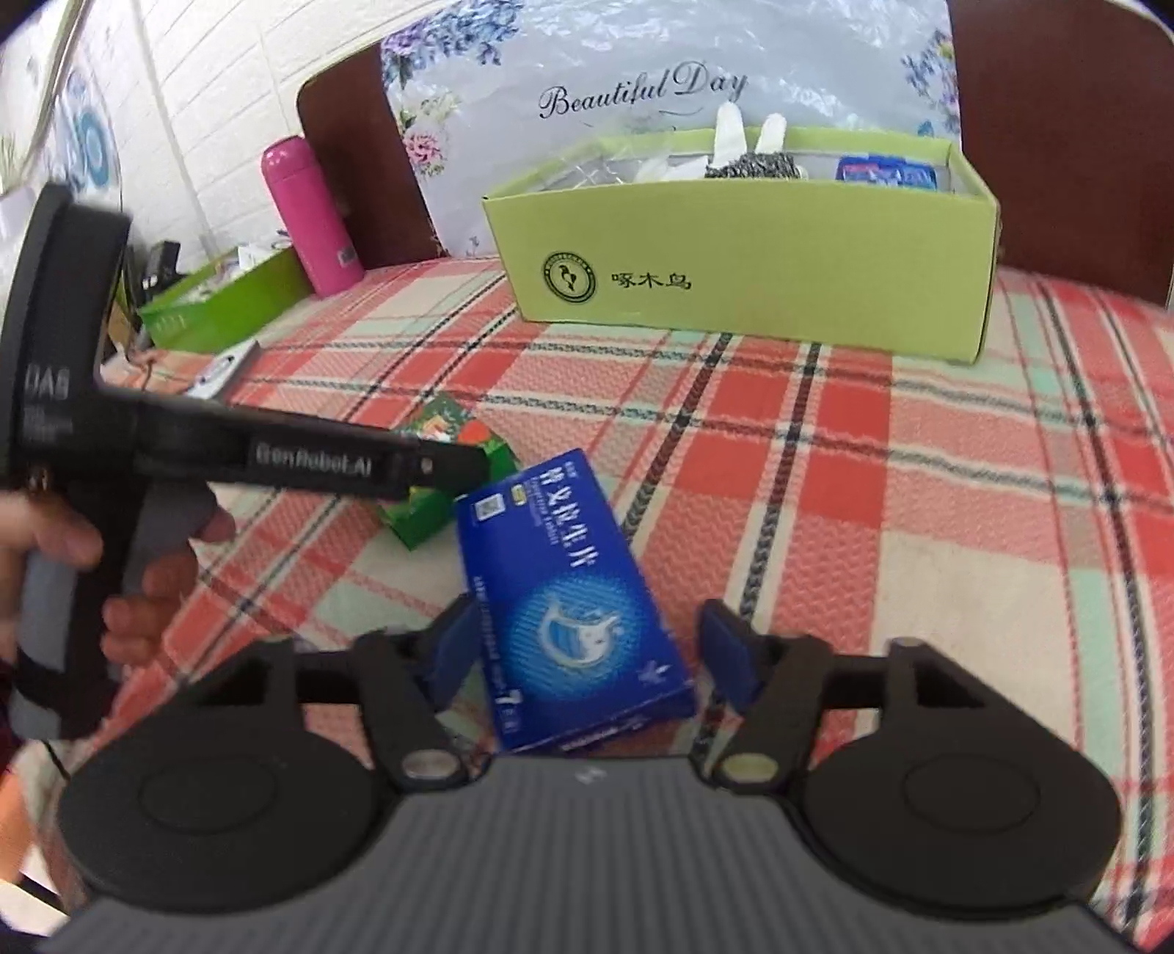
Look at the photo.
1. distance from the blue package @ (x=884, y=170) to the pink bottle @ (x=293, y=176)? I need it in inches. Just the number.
21.5
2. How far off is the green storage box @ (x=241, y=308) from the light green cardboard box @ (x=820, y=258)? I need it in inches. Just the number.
22.3
